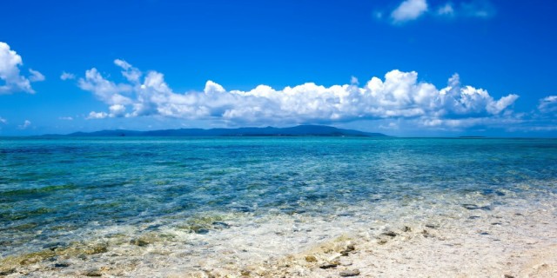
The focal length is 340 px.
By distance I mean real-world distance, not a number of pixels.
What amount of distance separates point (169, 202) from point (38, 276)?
8281 millimetres

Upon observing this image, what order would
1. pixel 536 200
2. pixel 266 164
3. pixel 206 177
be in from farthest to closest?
pixel 266 164 → pixel 206 177 → pixel 536 200

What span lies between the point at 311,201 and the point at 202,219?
5.56 m

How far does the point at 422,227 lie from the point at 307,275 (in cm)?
587

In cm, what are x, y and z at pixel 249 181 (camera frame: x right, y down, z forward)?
(-204, 295, 2341)

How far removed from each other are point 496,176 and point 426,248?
21.4m

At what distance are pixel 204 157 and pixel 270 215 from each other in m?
37.7

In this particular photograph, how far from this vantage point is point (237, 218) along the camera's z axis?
42.4 ft

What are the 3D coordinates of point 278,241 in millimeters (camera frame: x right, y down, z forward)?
(-13, 3082, 10016)

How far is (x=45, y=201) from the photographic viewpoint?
51.0 ft

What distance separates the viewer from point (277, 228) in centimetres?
1145

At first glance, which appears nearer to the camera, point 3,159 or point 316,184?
point 316,184

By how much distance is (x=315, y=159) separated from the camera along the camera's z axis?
4659 cm

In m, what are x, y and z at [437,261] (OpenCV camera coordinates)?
(3.78, 2.93, 7.97)

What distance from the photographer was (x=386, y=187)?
67.6 ft

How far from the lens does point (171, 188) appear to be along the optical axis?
19.9 m

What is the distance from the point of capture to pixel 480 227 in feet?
36.7

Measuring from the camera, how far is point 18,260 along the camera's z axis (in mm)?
8438

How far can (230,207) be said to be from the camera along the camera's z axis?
48.9 feet

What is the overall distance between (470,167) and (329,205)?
87.2 ft

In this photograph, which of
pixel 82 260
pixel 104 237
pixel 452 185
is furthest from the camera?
pixel 452 185

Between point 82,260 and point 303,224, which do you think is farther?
point 303,224

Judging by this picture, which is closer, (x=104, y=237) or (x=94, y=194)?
(x=104, y=237)
